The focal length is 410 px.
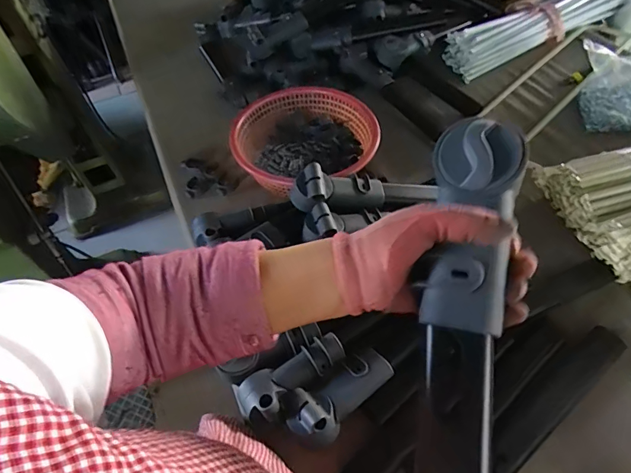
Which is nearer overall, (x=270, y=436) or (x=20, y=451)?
(x=20, y=451)

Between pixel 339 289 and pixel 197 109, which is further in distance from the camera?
pixel 197 109

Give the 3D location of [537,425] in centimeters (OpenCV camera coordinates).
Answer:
(30.2, 25.7, 55.5)

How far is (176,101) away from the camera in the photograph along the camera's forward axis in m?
1.475

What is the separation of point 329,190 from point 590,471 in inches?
21.01

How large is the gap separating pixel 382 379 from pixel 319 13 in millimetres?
971

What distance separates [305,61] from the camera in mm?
1047

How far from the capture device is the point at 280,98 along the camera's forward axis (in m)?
0.935

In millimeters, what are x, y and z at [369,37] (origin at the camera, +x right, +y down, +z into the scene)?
(137, -506, 1039)

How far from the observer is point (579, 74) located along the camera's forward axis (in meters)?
1.042

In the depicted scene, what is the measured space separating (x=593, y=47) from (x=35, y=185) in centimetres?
162.0

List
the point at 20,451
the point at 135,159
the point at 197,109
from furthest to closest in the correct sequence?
the point at 135,159 → the point at 197,109 → the point at 20,451

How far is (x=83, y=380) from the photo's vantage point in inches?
10.57

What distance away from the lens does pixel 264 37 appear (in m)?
1.038

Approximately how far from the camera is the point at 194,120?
1.561m

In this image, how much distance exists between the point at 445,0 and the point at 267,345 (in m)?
1.125

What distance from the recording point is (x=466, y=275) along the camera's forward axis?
287mm

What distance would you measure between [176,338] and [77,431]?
132 millimetres

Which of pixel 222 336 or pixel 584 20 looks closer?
pixel 222 336

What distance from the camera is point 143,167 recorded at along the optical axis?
5.724 ft

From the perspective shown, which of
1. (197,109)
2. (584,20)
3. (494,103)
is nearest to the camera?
(494,103)

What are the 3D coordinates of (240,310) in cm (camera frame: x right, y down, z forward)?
(-5.7, 5.7, 31.2)

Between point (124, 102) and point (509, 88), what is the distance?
2223 millimetres
